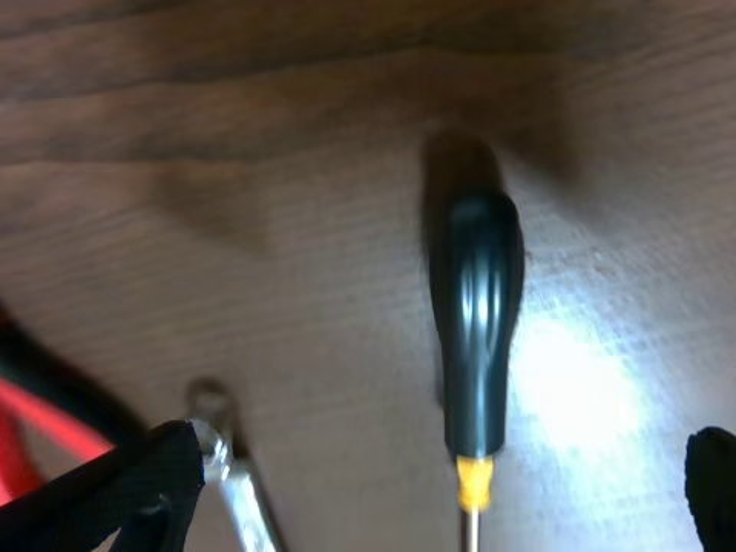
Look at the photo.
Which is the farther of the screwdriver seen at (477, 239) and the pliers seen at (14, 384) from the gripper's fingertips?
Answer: pliers
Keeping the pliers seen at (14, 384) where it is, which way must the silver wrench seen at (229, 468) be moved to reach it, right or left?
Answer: left
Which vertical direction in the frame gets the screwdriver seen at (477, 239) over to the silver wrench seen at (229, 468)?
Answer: down
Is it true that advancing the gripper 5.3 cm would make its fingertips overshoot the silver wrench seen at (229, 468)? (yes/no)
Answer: yes
